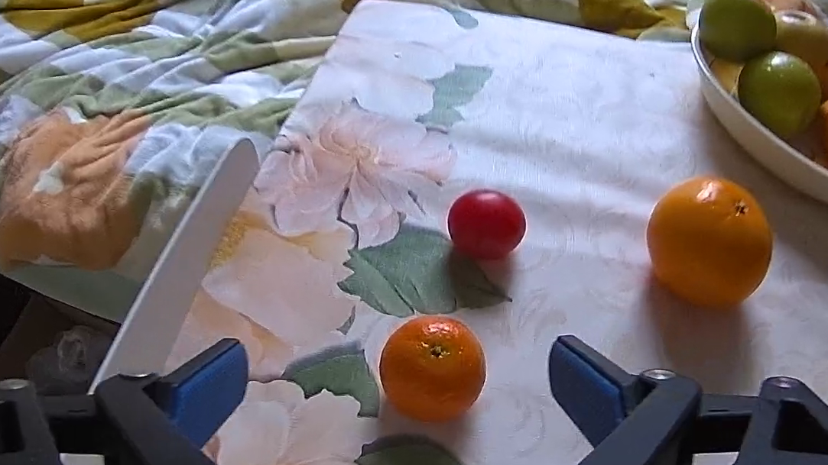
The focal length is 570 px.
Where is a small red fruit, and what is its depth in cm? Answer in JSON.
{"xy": [485, 219], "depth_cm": 22.4}
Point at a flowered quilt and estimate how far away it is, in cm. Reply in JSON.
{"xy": [47, 109], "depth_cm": 59.6}
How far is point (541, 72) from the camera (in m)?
0.330
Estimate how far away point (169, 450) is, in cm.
7.2
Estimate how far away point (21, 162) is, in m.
0.540
